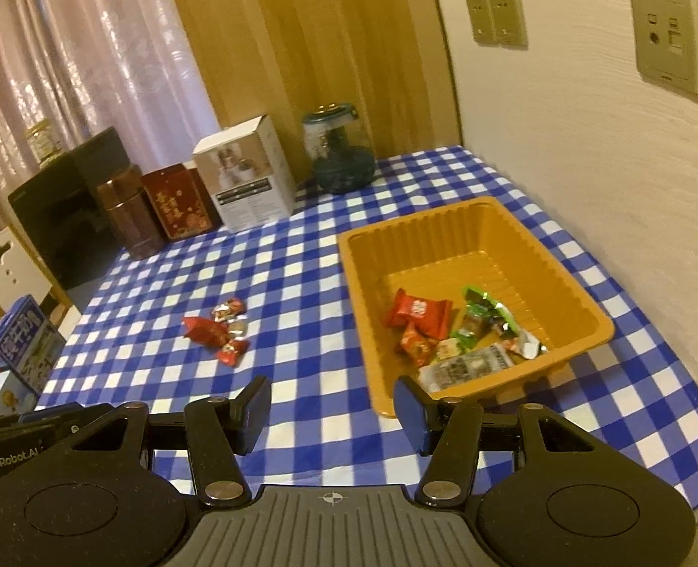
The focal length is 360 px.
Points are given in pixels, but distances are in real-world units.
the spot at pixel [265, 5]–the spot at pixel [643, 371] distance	32.5 inches
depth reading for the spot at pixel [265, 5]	22.2 inches
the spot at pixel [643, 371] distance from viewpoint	10.8 inches
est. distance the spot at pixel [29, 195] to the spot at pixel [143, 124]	30.6 inches
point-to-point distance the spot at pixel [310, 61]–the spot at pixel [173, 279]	19.9 inches
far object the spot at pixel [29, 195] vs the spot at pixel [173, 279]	the spot at pixel [29, 195]
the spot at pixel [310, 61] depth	25.5 inches
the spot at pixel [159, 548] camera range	1.5 inches
